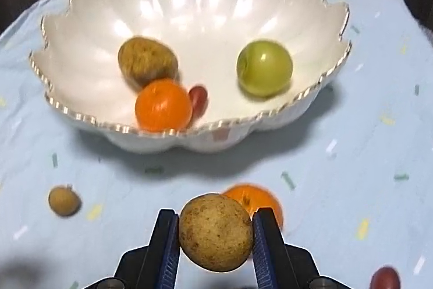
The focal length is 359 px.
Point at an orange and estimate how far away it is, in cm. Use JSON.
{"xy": [261, 199], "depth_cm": 21.2}
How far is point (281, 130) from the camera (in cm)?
29.2
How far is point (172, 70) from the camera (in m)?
0.299
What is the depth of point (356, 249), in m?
0.214
